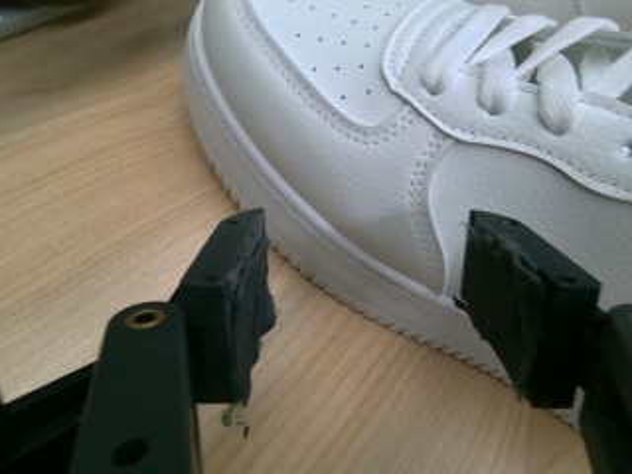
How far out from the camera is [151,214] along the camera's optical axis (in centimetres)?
15.0

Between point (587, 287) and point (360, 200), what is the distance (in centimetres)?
6.8

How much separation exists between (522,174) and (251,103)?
81 mm

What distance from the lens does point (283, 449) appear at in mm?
127

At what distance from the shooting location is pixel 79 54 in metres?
0.17

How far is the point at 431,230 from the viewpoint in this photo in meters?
0.12

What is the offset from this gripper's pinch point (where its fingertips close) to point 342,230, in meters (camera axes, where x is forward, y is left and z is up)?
(0.021, 0.004, 0.004)

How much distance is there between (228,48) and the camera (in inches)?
5.35

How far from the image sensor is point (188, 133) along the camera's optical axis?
17.0 centimetres

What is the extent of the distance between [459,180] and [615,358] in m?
0.07

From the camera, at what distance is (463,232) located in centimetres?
12.0

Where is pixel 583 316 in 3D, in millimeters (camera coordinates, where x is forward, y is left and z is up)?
(69, -44, -13)

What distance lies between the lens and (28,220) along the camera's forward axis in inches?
5.46

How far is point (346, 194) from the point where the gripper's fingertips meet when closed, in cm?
2.1

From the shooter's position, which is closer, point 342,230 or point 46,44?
point 342,230

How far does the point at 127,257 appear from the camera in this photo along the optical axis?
0.464 ft

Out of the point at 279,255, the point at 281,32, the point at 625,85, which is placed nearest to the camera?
the point at 625,85

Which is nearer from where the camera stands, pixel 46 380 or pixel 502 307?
pixel 502 307

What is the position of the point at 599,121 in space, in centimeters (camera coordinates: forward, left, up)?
(10.2, -6.9, 2.8)

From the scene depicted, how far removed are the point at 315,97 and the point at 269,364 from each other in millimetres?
84

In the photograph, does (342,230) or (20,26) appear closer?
(342,230)

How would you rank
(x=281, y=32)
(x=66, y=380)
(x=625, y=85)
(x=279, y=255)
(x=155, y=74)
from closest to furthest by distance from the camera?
1. (x=66, y=380)
2. (x=625, y=85)
3. (x=281, y=32)
4. (x=279, y=255)
5. (x=155, y=74)

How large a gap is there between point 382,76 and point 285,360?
0.09 m

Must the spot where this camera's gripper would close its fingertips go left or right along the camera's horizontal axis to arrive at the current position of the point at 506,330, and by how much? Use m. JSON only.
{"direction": "right", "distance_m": 0.025}

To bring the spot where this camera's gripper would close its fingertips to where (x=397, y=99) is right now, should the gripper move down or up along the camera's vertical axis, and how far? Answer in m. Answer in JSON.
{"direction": "up", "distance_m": 0.041}

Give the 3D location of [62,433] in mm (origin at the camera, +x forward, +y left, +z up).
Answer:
(62, 36, -28)
